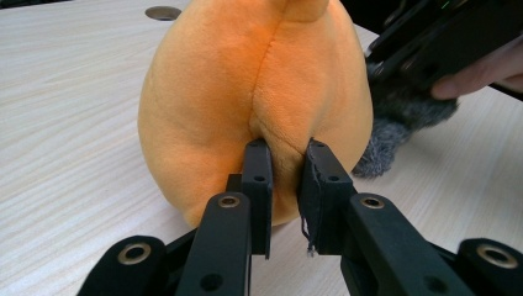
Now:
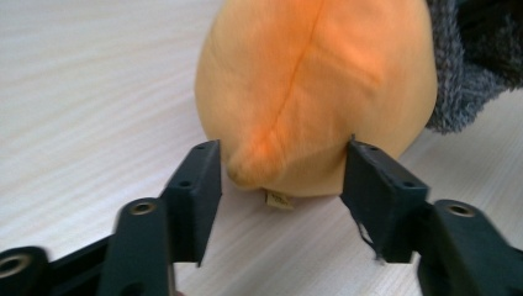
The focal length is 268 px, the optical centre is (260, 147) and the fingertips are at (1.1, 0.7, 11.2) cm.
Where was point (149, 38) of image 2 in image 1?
[101, 67]
